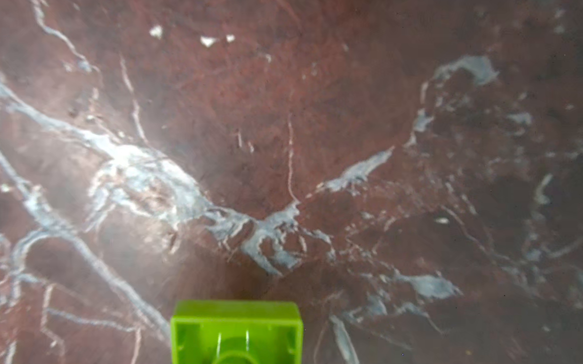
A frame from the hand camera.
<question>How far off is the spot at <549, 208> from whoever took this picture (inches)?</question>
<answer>4.7</answer>
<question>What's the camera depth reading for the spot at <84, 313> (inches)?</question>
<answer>4.3</answer>
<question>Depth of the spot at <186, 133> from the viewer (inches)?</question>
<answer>4.0</answer>
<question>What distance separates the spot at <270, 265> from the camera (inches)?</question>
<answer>4.4</answer>
